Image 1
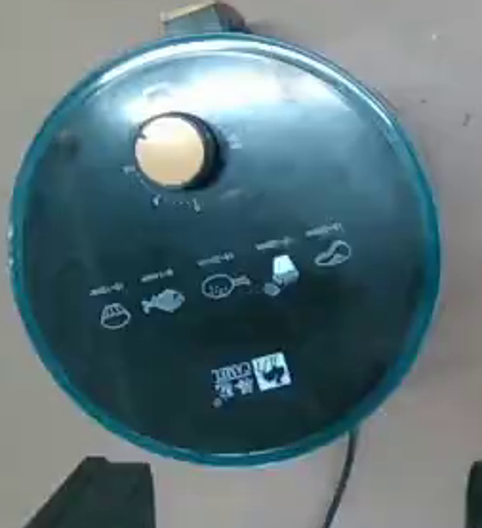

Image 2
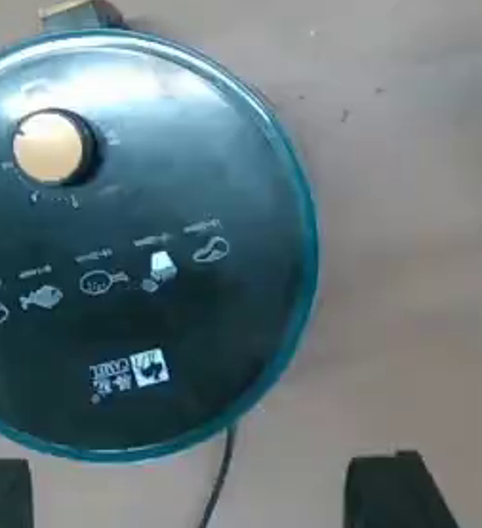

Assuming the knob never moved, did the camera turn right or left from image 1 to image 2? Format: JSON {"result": "right"}
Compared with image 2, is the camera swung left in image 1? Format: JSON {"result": "yes"}
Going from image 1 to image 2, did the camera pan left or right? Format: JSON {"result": "right"}
